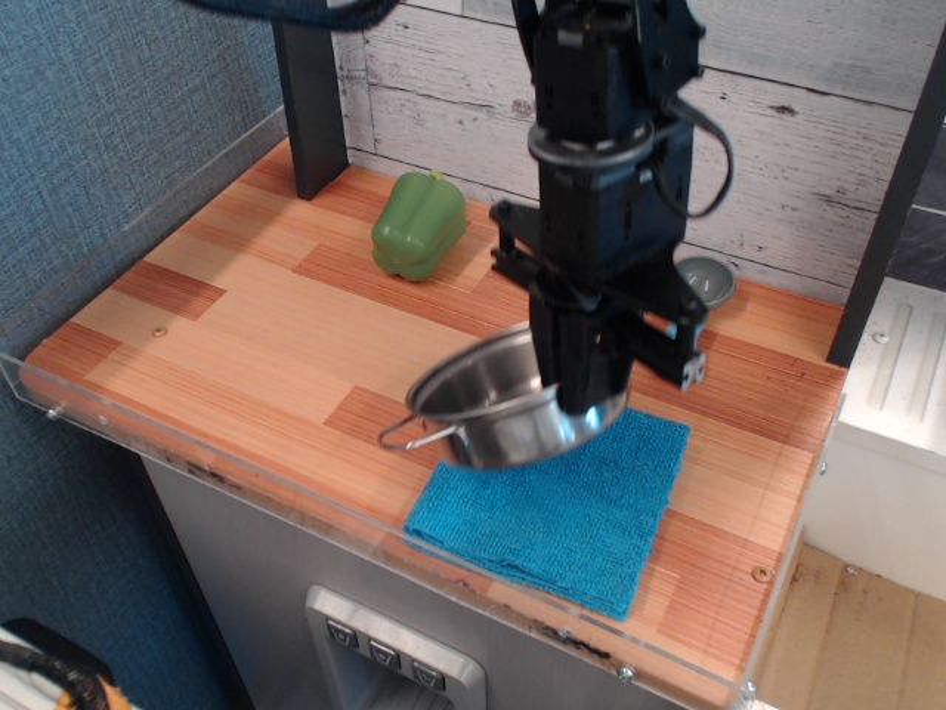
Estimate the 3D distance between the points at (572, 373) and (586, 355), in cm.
1.5
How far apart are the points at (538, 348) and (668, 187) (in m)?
0.08
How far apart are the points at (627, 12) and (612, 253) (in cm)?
7.5
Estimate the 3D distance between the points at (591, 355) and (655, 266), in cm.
3.8
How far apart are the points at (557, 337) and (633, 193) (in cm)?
6.7
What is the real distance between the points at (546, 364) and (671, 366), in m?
0.06
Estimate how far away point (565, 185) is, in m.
0.29
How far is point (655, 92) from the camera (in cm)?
26.5
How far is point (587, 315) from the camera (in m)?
0.31
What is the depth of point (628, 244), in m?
0.30
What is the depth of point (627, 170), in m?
0.28
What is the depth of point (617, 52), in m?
0.26
